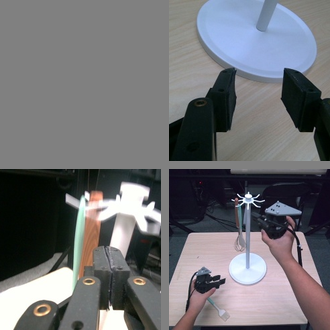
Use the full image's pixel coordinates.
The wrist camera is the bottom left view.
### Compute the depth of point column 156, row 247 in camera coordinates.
Approximately 2.10 meters.

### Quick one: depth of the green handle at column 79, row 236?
Approximately 0.13 meters.

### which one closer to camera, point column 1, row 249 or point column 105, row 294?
Point column 105, row 294.

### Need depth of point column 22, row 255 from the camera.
Approximately 1.43 meters.

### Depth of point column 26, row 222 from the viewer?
Approximately 1.32 meters.

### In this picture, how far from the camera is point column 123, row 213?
Approximately 0.13 meters.

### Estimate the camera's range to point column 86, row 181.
Approximately 1.36 meters.

